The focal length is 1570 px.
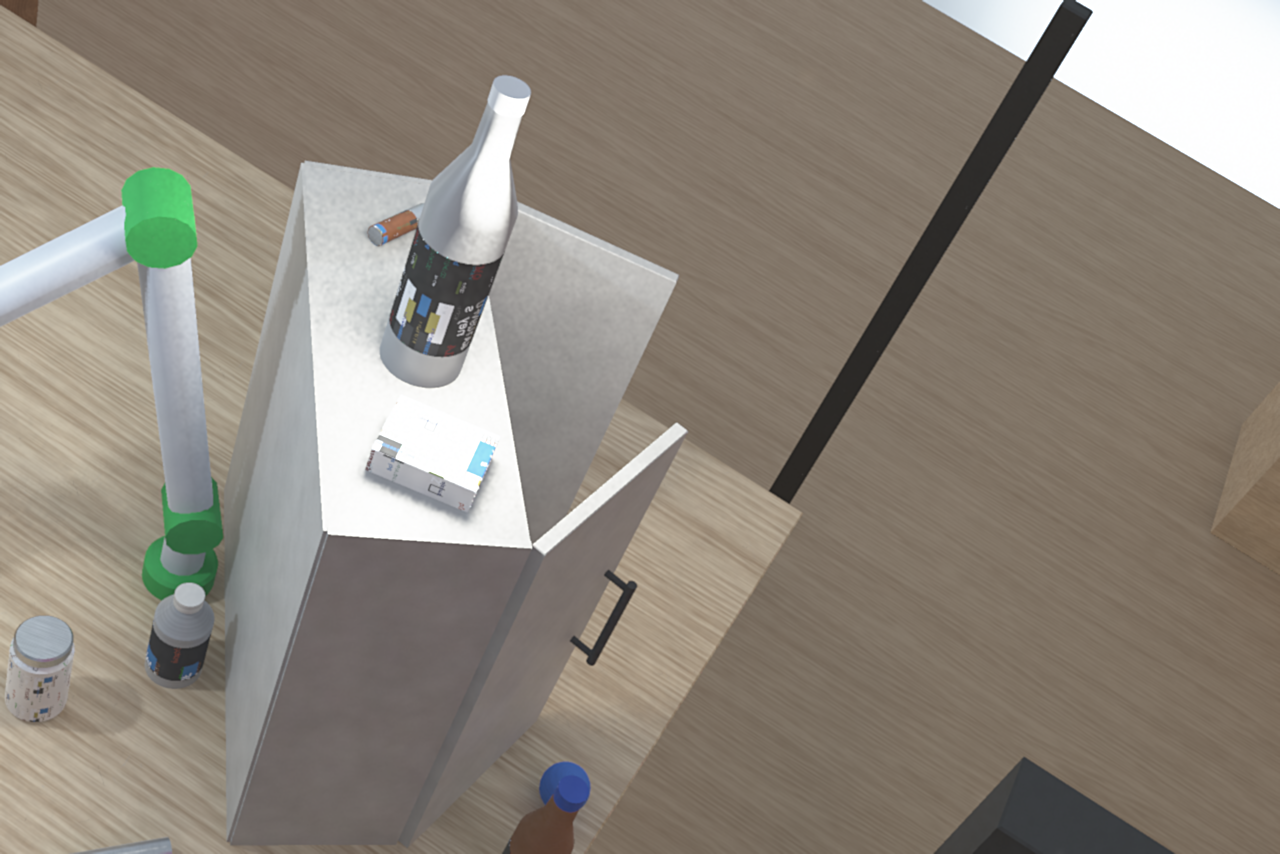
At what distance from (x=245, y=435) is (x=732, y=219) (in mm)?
2674

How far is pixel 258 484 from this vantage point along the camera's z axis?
161.6 centimetres

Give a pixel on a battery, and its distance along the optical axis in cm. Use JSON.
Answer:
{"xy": [395, 225], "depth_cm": 150.2}

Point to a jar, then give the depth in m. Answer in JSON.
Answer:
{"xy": [39, 668], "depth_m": 1.539}

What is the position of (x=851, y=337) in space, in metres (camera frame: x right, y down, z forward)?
(0.550, -0.233, 4.083)

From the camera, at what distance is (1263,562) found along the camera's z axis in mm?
4000

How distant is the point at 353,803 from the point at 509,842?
161mm

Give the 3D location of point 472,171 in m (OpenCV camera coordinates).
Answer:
(-0.134, -0.204, 1.253)

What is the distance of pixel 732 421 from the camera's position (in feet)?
12.139

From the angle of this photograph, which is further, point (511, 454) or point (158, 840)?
point (158, 840)

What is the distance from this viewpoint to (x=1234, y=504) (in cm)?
396.3

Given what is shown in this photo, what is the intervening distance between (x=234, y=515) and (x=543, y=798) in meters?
0.470

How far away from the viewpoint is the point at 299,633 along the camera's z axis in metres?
1.338

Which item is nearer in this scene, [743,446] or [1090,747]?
[1090,747]

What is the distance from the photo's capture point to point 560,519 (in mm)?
1885

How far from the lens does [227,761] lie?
1.635m

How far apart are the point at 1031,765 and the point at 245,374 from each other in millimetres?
1260

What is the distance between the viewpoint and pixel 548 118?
4.301 meters

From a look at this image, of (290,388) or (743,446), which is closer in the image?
(290,388)
